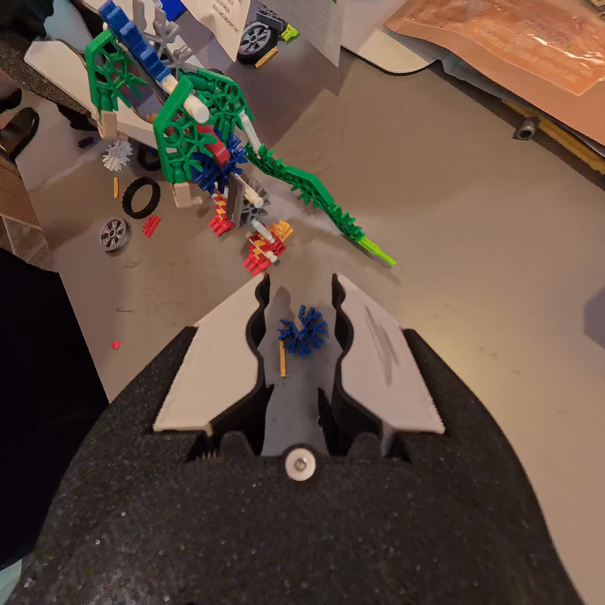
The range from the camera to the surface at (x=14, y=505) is 21 centimetres.
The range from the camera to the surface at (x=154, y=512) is 4 centimetres.
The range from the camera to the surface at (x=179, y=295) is 23 centimetres.
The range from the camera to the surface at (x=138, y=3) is 10 centimetres.
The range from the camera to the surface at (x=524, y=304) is 15 centimetres.
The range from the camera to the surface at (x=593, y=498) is 13 centimetres.
